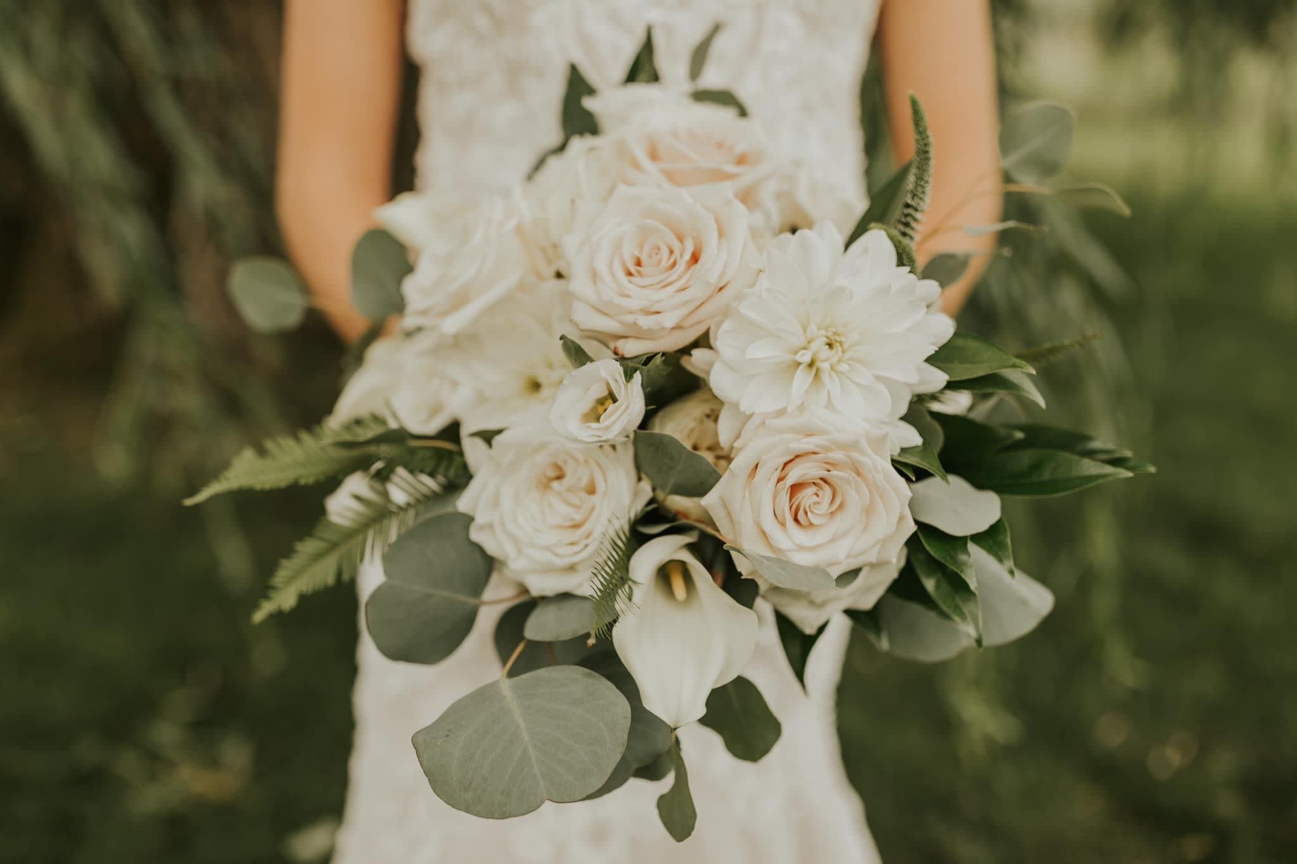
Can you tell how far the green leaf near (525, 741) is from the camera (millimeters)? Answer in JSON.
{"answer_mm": 573}
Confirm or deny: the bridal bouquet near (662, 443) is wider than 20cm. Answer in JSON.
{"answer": true}
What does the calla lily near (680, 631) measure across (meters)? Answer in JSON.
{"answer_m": 0.058}
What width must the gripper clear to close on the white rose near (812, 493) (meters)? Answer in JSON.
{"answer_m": 0.074}
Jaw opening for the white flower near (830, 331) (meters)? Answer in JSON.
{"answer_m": 0.092}
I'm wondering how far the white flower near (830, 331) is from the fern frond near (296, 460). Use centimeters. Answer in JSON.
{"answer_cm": 23.7}
